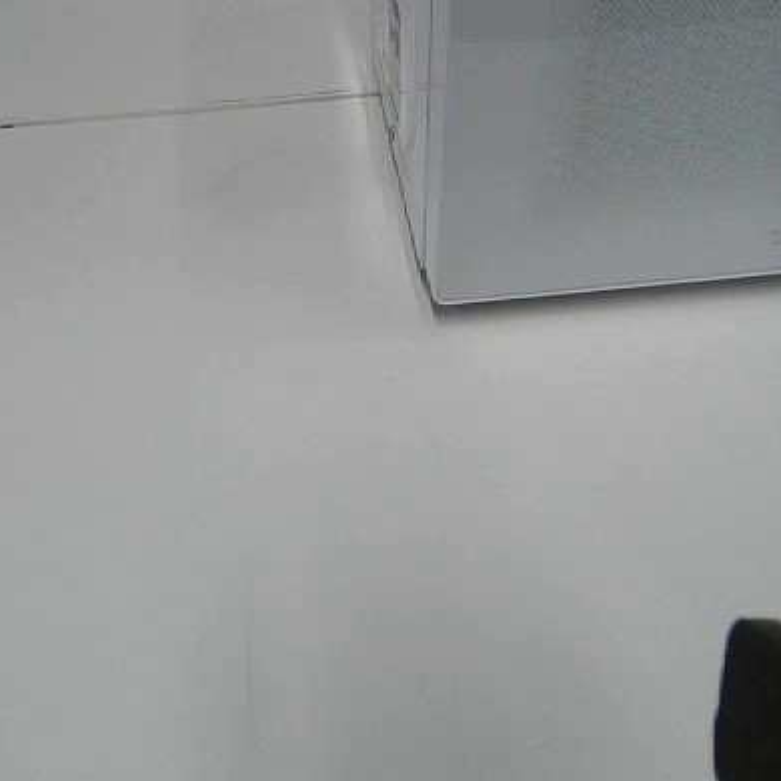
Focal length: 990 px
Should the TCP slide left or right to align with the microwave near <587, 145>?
In the photo, the microwave near <587, 145> is found to the right of the gripper.

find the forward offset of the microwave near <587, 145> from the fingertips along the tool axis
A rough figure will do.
For the fingertips to be even with the microwave near <587, 145>, the arm must advance 38 centimetres.

